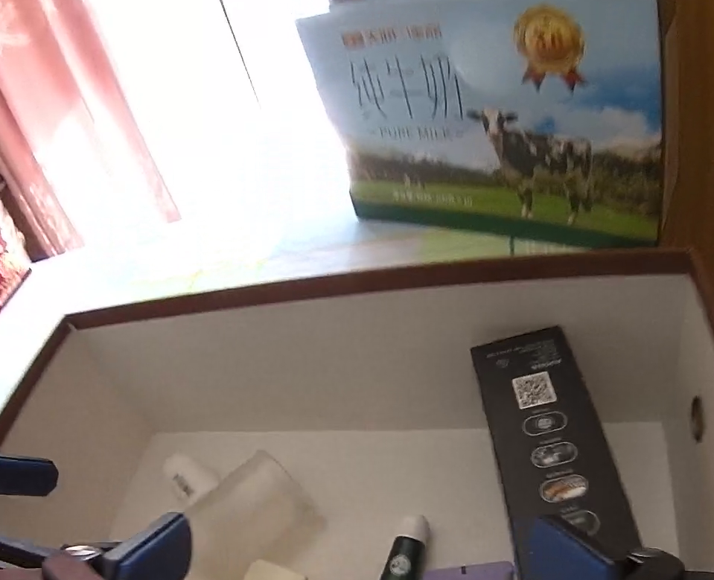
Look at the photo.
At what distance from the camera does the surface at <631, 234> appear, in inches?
14.4 inches from the camera.
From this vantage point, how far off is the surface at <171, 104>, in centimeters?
Around 143.8 centimeters.
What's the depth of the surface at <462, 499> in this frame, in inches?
Roughly 10.5 inches.
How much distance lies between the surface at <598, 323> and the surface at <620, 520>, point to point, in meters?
It comes to 0.095 meters.
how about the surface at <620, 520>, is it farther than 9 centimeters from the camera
yes
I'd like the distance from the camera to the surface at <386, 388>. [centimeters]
About 28.8 centimeters from the camera.
